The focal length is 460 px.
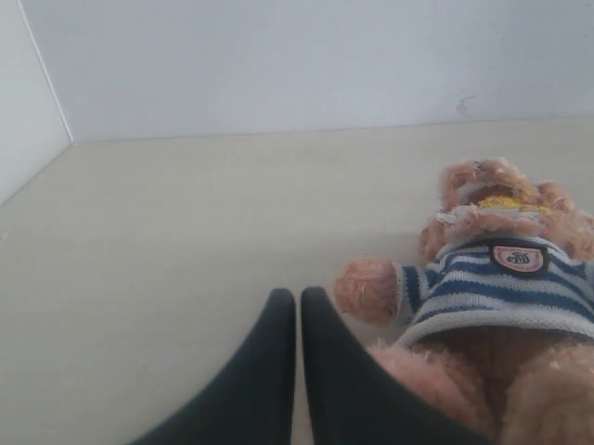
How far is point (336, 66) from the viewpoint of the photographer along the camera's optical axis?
602 mm

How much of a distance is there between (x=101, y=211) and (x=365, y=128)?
36.7 cm

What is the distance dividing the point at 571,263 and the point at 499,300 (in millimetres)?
69

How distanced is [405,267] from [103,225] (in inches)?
13.67

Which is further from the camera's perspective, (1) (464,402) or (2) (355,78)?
(2) (355,78)

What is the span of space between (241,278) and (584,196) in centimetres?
35.5

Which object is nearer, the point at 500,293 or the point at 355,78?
the point at 500,293

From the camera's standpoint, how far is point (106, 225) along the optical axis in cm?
51.1

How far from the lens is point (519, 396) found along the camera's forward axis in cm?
21.5

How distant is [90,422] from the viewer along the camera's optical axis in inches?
12.13

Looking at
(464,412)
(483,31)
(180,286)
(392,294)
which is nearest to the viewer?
(464,412)

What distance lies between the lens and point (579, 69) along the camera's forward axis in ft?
1.88

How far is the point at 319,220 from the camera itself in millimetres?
483

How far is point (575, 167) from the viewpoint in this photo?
1.693 feet

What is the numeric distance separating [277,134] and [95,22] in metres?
0.28

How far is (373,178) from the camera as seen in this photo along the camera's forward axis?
54.4 cm

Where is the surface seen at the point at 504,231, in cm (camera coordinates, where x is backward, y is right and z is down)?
(-29.5, 13.4, 1.9)

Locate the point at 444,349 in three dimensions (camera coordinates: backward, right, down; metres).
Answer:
(-0.259, 0.084, 0.083)

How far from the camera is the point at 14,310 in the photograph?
408 mm

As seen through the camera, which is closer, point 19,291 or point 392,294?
point 392,294

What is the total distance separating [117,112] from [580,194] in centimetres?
60.3

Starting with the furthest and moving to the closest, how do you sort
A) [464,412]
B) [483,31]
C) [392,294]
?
1. [483,31]
2. [392,294]
3. [464,412]

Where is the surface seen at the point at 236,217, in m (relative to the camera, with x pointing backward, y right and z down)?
(-0.502, -0.065, 0.017)
